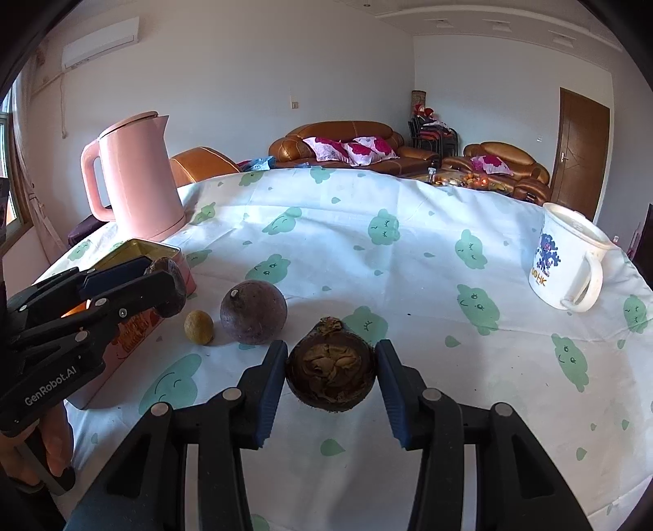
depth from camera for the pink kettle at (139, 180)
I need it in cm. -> 29.4
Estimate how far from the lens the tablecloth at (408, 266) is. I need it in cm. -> 26.3
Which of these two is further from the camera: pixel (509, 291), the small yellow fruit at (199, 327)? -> pixel (509, 291)
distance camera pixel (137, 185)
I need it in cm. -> 29.6
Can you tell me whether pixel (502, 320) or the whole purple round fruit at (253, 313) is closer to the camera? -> whole purple round fruit at (253, 313)
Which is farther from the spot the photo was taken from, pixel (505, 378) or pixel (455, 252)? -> pixel (455, 252)
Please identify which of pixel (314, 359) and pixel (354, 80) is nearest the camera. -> pixel (314, 359)
